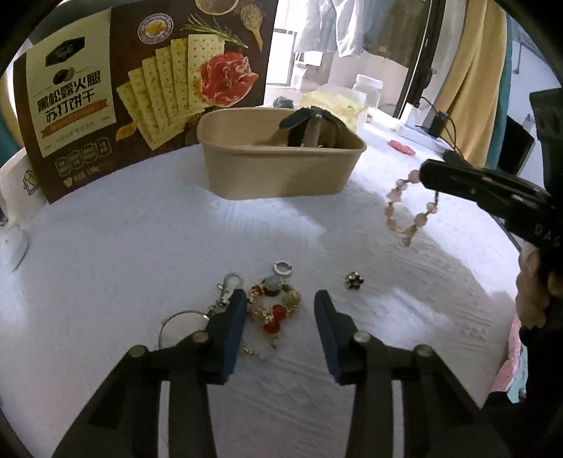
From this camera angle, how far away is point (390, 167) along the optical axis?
0.939ft

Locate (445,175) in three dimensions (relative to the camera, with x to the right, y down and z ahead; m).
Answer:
(0.102, -0.040, 0.099)

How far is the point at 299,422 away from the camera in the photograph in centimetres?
8.6

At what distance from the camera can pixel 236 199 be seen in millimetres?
192

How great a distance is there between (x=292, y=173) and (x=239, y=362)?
151 mm

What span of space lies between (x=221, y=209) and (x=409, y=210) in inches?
8.20

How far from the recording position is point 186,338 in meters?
0.075

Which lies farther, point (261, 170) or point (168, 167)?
point (168, 167)

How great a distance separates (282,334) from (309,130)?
178 millimetres

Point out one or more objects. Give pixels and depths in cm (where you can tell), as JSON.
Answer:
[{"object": "table", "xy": [123, 247], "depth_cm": 14.2}, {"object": "silver ring", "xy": [282, 268]}, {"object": "cracker box", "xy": [141, 92], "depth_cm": 16.1}, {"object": "red-and-gold beaded bracelet", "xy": [276, 305]}, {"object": "small gold charm", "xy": [354, 280], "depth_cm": 14.4}, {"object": "tan paper bowl", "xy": [282, 169], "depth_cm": 17.4}]

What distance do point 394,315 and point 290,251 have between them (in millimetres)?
93

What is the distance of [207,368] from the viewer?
0.212 feet

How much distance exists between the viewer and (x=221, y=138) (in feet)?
0.760

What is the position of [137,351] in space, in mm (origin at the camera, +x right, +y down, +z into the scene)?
(-57, 45, 65)

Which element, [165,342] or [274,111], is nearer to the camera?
[165,342]

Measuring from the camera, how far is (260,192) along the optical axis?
0.192 metres

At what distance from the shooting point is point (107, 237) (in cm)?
14.4

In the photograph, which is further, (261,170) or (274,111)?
(274,111)
